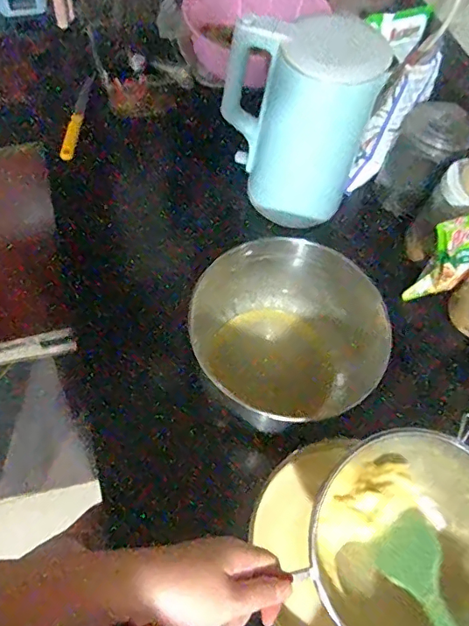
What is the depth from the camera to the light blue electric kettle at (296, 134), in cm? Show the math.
Edges: (310, 15), (310, 228)
Actual span across the line of sight ~ 30.1 cm
Apparent span = 228 - 15 = 213 px
Focal length ~ 490 px
Distance = focal length * actual span / apparent span = 490 * 30.1 / 213 = 69.2 cm
